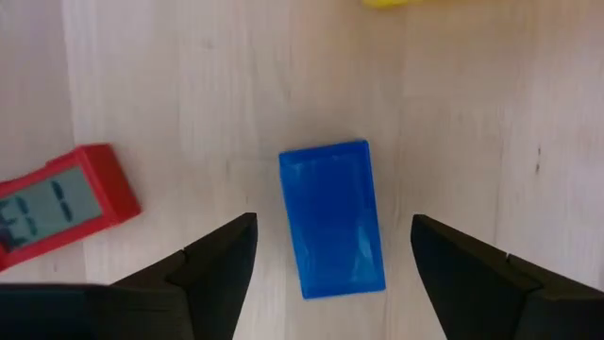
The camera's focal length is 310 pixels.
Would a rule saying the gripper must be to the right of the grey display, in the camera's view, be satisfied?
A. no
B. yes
B

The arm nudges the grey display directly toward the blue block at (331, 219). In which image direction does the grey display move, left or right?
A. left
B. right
B

